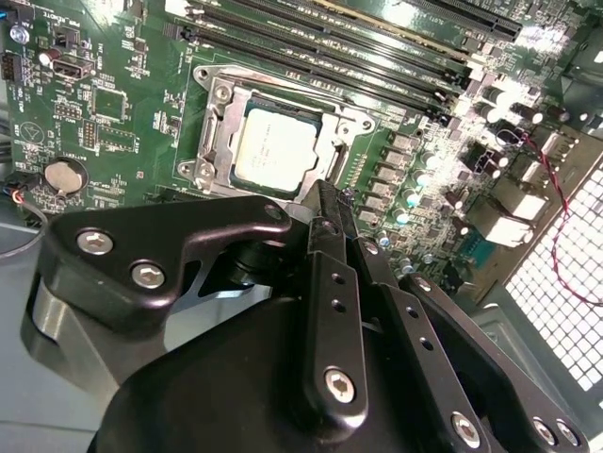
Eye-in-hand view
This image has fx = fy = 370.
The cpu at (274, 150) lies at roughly 21.0 centimetres from the camera.
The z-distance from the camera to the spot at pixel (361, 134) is 21.7 centimetres.
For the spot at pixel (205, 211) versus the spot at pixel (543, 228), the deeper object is the spot at pixel (543, 228).
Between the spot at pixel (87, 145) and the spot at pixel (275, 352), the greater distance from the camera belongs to the spot at pixel (87, 145).
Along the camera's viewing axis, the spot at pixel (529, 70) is 20.4 centimetres out.
